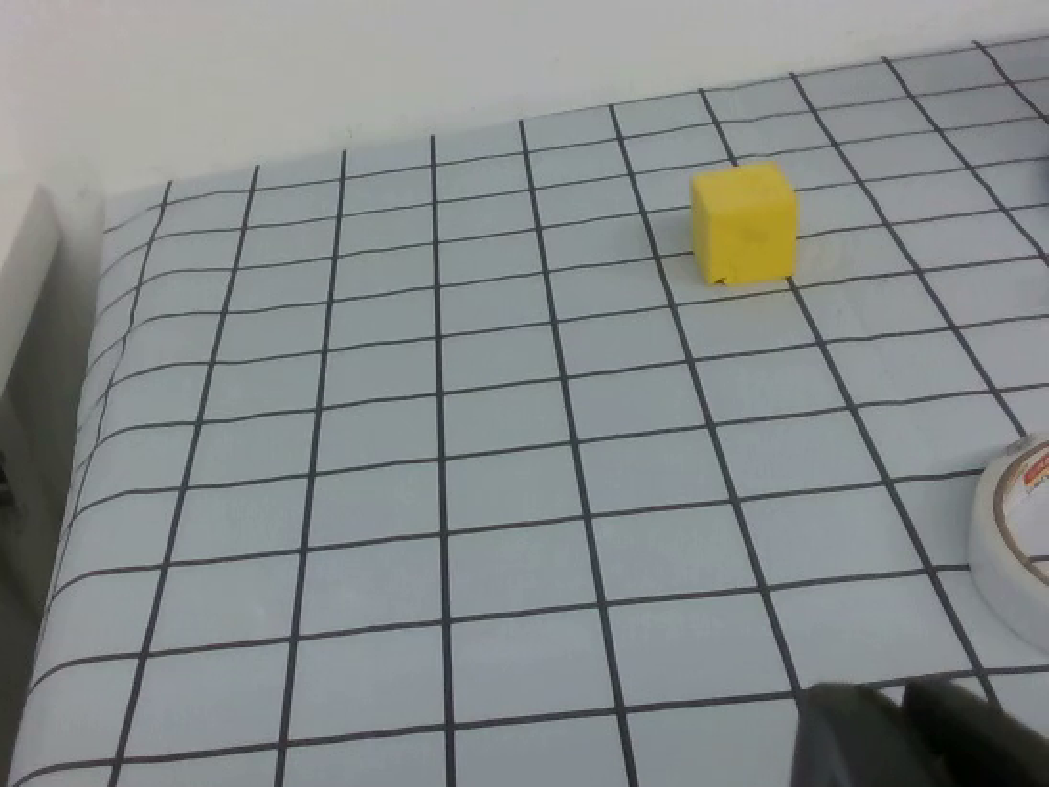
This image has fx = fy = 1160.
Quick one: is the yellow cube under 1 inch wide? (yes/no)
no
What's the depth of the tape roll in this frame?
~13 inches
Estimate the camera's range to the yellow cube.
~18 inches
